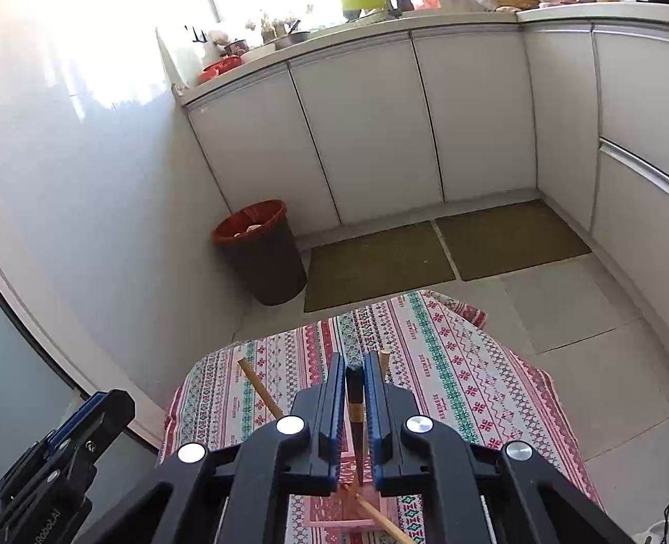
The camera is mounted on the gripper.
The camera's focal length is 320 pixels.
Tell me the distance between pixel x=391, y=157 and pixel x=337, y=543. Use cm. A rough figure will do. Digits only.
107
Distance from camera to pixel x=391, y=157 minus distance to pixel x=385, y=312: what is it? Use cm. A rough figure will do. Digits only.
52
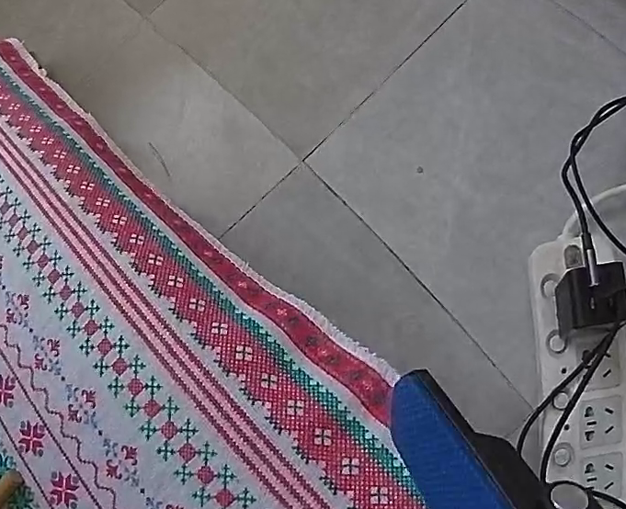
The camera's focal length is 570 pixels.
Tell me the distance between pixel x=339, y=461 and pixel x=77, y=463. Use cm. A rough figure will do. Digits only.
11
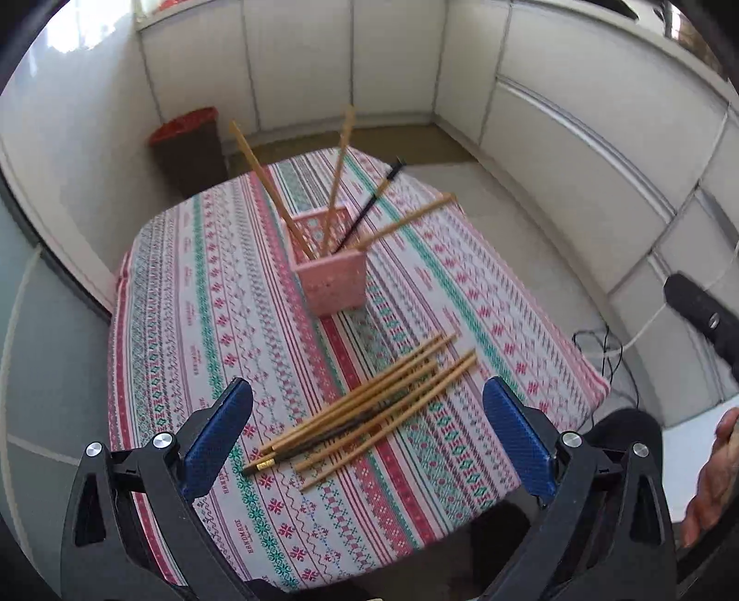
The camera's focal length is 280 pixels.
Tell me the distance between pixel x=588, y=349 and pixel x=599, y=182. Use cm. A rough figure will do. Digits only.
44
